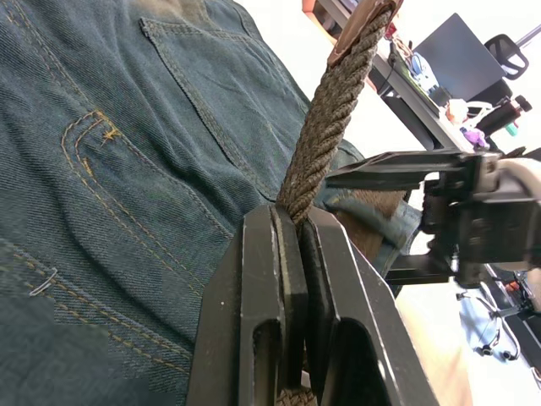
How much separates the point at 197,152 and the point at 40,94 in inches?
3.23

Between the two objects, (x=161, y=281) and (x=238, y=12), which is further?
(x=238, y=12)

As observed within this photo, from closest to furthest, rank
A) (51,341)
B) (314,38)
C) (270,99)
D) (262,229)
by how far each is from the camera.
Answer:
(262,229) < (51,341) < (270,99) < (314,38)

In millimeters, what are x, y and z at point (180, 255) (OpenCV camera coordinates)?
(-41, 25, 157)

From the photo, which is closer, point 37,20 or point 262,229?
point 262,229

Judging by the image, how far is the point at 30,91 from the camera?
155mm

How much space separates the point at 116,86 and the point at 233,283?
0.17 metres

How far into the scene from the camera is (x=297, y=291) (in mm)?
62

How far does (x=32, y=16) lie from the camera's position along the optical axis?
0.573 feet

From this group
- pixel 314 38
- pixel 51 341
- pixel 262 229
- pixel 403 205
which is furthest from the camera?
pixel 314 38

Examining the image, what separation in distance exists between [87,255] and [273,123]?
20.2cm

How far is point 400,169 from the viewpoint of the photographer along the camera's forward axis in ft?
0.61

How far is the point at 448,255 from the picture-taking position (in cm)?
20.4

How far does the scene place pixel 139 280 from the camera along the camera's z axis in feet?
0.46

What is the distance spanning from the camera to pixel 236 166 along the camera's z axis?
222 millimetres

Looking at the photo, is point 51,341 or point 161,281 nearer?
point 51,341

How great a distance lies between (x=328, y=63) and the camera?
0.09 meters

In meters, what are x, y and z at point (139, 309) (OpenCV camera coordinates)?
(-0.052, 0.044, 0.136)

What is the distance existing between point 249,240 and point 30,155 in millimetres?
124

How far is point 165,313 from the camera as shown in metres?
0.14

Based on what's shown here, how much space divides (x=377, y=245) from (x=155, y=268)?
0.410ft

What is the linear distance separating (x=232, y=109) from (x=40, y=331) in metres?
0.20

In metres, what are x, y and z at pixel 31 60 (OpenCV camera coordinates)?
(-0.116, -0.070, 0.163)
